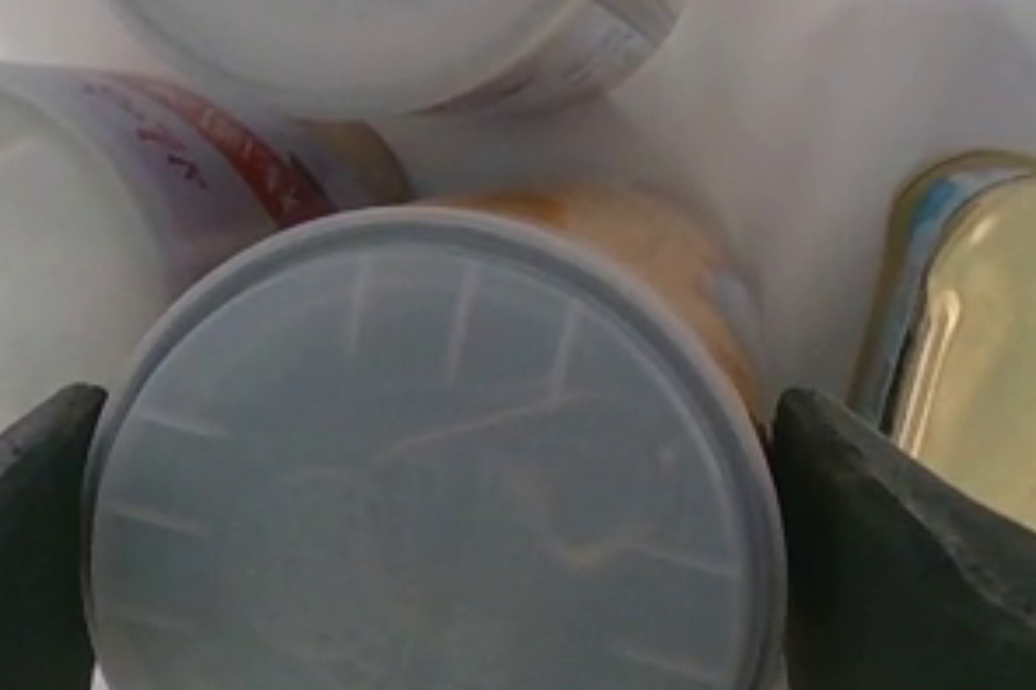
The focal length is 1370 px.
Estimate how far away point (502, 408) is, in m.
0.119
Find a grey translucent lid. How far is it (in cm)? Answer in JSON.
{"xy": [439, 569], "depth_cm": 12.1}
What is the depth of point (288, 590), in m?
0.124
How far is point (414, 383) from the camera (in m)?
0.120
